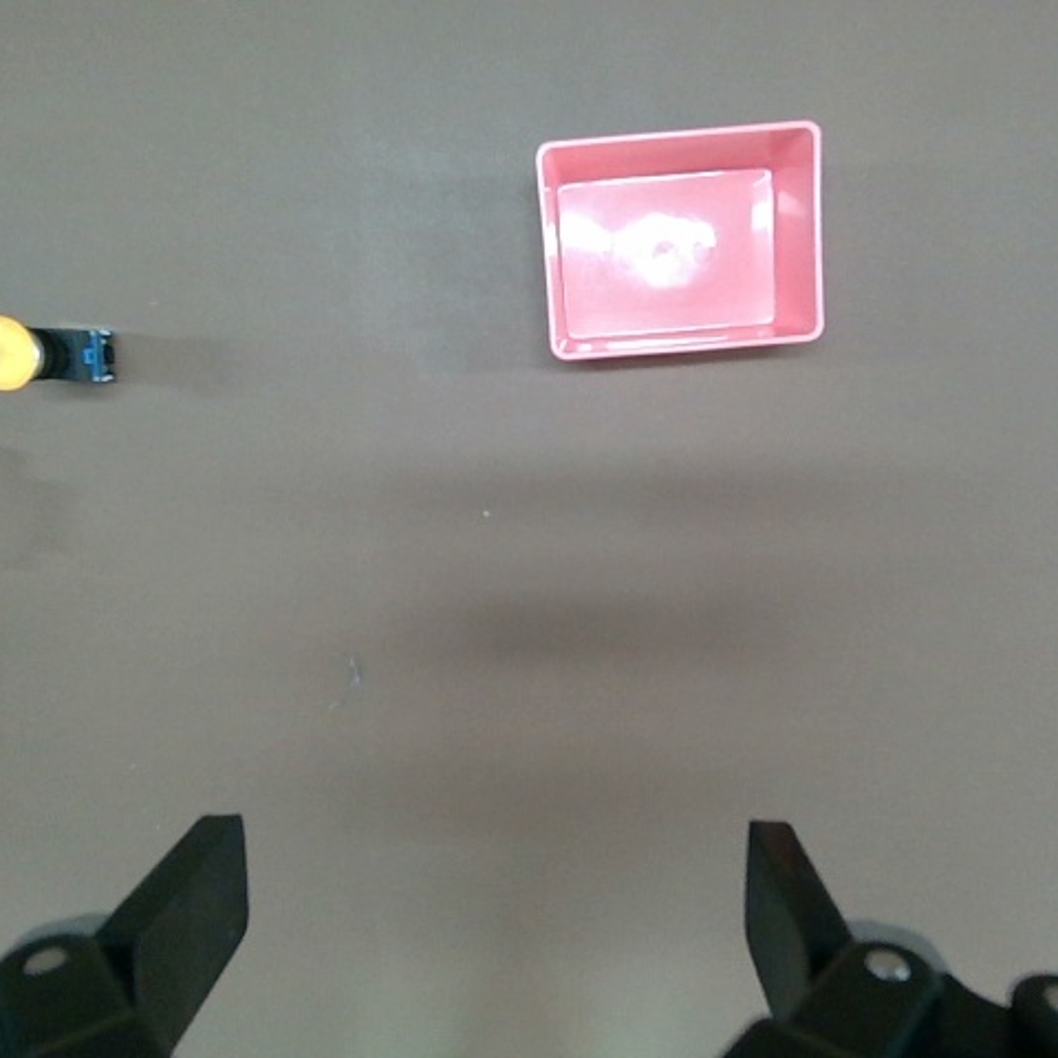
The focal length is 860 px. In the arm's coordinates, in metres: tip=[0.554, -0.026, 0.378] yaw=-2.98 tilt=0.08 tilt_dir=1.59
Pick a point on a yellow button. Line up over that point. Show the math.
Yellow button: pixel (5, 358)
Going straight down, the gripper lands at: (545, 508)
Error right in the picture ≈ -0.280 m
Error up in the picture ≈ 0.095 m
Picture right, in the arm's axes = (cos(yaw), sin(yaw)) = (cos(-2.98), sin(-2.98)) = (-0.987, -0.161)
Picture up, in the arm's axes = (-sin(yaw), cos(yaw)) = (0.161, -0.987)
Move = error right × picture right + error up × picture up = -0.280 × (-0.987, -0.161) + 0.095 × (0.161, -0.987) = (0.292, -0.049) m
New position = tip + move = (0.554, -0.026) + (0.292, -0.049) = (0.846, -0.075) m
Distance to move = √(0.292² + (-0.049)²) = 0.296 m
Lined up before moving (within 0.02 m)? 0.296 ≥ 0.02, so no
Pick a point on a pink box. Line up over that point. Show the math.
Pink box: pixel (679, 236)
Going straight down, the gripper lands at: (545, 508)
Error right in the picture ≈ 0.082 m
Error up in the picture ≈ 0.162 m
Picture right, in the arm's axes = (cos(yaw), sin(yaw)) = (cos(-2.98), sin(-2.98)) = (-0.987, -0.161)
Picture up, in the arm's axes = (-sin(yaw), cos(yaw)) = (0.161, -0.987)
Move = error right × picture right + error up × picture up = 0.082 × (-0.987, -0.161) + 0.162 × (0.161, -0.987) = (-0.055, -0.173) m
New position = tip + move = (0.554, -0.026) + (-0.055, -0.173) = (0.499, -0.199) m
Distance to move = √((-0.055)² + (-0.173)²) = 0.182 m
Lined up before moving (within 0.02 m)? 0.182 ≥ 0.02, so no
